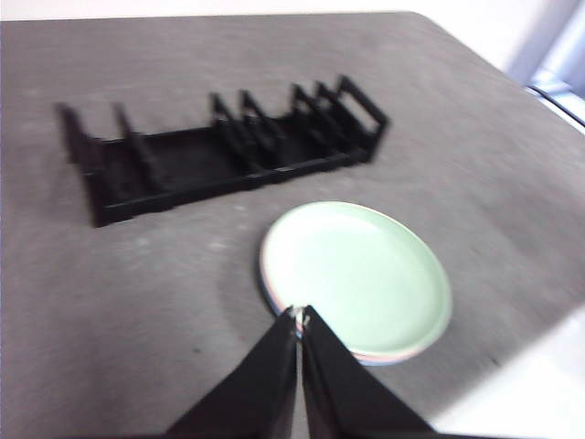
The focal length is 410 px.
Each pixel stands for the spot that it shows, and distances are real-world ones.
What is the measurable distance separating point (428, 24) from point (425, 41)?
123 mm

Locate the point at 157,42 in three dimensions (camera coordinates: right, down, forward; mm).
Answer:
(-245, -307, 722)

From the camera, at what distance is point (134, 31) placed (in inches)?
28.56

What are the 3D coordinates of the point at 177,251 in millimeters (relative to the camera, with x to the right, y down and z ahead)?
(-133, 34, 454)

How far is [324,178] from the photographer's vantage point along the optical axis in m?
0.594

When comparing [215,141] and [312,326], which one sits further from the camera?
[215,141]

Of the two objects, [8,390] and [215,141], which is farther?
[215,141]

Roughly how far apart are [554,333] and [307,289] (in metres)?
0.313

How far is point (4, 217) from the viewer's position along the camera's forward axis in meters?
0.430

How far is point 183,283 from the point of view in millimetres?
430

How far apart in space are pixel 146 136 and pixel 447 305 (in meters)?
0.417

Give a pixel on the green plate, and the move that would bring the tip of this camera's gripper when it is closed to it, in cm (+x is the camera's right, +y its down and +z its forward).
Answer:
(360,273), offset (7.0, 3.4, 36.2)

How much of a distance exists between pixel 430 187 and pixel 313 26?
1.638 feet

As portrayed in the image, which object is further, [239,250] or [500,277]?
[500,277]

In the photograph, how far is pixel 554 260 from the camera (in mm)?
598

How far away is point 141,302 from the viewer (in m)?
0.405

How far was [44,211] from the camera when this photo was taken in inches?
17.54

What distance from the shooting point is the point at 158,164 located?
52.0cm
